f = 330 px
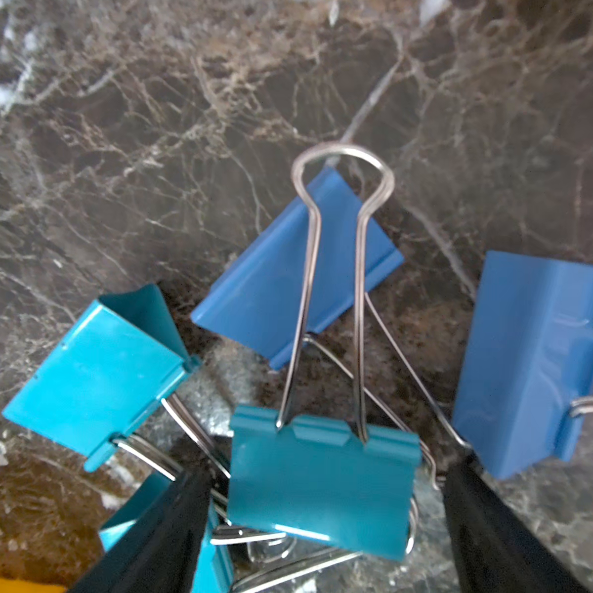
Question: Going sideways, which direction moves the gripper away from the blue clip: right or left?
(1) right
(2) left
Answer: (2) left

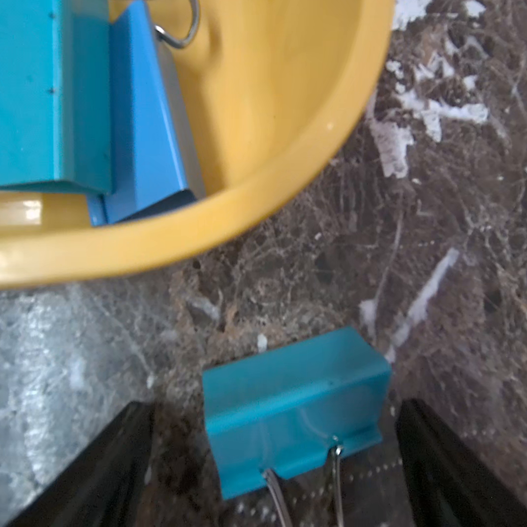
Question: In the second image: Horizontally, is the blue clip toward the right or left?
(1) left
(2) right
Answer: (1) left

